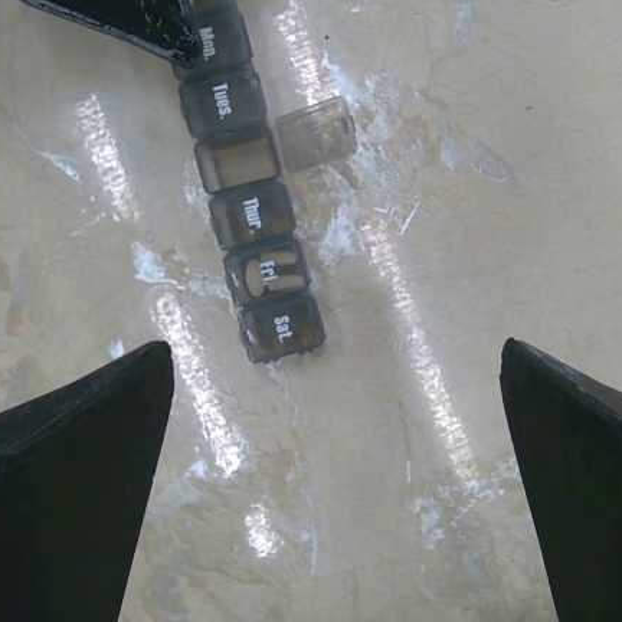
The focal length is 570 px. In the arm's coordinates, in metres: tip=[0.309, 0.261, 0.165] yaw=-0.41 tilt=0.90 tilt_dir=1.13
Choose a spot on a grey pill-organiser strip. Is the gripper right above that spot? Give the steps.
Grey pill-organiser strip: at (222, 100)
Spot straight below the gripper: (326, 326)
Offset right in the image ≈ -0.050 m
Offset up in the image ≈ 0.110 m
Image right, in the arm's axes = (cos(yaw), sin(yaw)) = (cos(-0.41), sin(-0.41)) = (0.917, -0.399)
Image up, in the arm's axes = (-sin(yaw), cos(yaw)) = (0.399, 0.917)
Move = offset right × image right + offset up × image up = -0.050 × (0.917, -0.399) + 0.110 × (0.399, 0.917) = (-0.002, 0.121) m
Goal = tip + move = (0.309, 0.261) + (-0.002, 0.121) = (0.307, 0.382) m
Length of the move = √((-0.002)² + 0.121²) = 0.121 m
Lined up (within 0.02 m)? 0.121 ≥ 0.02, so no
